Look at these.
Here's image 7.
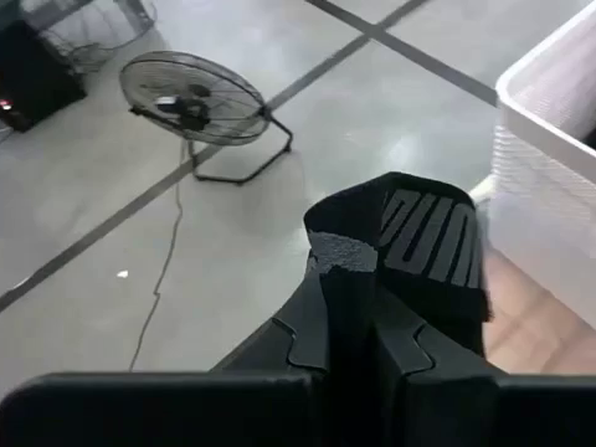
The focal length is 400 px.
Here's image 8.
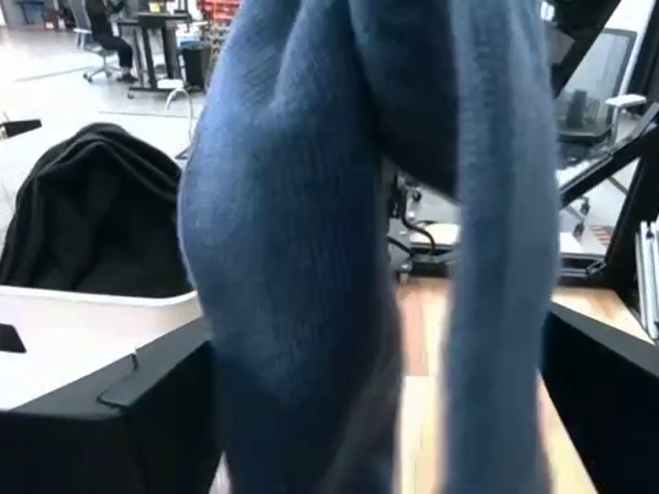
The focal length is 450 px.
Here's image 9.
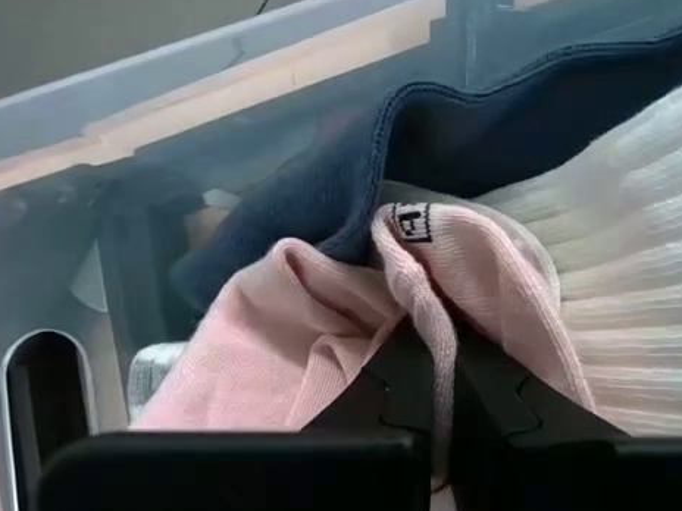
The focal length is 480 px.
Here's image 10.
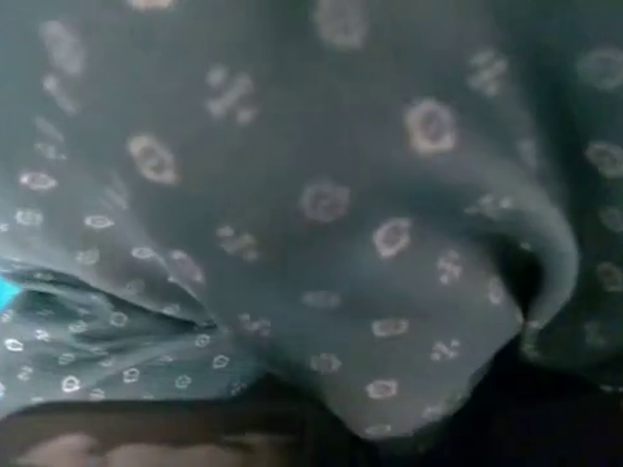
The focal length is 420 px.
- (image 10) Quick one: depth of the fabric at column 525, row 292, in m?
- about 0.07 m
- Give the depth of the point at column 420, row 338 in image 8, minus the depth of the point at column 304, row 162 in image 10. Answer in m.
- 0.49 m
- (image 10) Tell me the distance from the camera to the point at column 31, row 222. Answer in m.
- about 0.08 m
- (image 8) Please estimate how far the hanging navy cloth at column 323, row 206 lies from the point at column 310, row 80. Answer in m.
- about 0.02 m
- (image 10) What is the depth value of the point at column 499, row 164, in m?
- about 0.06 m
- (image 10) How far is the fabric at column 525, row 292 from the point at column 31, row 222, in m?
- about 0.09 m
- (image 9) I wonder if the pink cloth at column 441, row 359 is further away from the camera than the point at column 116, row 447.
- yes
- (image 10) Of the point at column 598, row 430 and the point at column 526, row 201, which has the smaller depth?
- the point at column 598, row 430
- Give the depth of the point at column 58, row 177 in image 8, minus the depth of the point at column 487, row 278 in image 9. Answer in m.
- 0.32 m
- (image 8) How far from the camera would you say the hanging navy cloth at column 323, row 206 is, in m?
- about 0.07 m
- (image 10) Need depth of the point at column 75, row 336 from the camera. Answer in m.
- about 0.09 m
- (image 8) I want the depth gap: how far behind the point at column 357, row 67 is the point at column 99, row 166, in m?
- about 0.34 m
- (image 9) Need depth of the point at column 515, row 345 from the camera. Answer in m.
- about 0.09 m
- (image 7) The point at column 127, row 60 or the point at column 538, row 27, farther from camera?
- the point at column 127, row 60
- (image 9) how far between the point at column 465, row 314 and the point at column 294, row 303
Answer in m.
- about 0.04 m
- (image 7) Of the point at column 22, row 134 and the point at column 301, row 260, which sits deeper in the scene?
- the point at column 22, row 134
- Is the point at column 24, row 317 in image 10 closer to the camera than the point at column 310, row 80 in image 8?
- no
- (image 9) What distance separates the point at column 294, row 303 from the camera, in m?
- about 0.11 m
